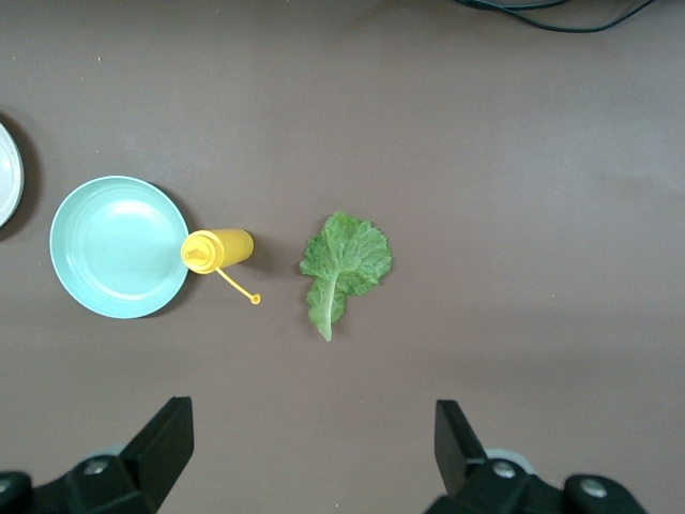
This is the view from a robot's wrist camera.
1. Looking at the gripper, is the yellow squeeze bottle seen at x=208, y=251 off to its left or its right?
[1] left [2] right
[1] left
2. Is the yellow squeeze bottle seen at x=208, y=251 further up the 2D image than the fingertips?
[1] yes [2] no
[1] yes
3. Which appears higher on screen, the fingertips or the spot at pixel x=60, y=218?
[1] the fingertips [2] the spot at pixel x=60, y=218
[2] the spot at pixel x=60, y=218
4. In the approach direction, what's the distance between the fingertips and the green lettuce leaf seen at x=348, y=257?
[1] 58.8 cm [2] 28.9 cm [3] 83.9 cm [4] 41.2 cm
[4] 41.2 cm
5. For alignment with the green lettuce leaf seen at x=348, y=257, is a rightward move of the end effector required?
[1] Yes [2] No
[1] Yes
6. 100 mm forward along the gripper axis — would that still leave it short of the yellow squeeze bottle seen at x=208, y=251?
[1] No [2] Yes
[2] Yes
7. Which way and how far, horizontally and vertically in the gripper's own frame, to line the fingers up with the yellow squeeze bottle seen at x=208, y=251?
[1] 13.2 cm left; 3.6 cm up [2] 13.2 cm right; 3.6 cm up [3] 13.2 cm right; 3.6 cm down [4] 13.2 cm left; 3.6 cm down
[1] 13.2 cm left; 3.6 cm up
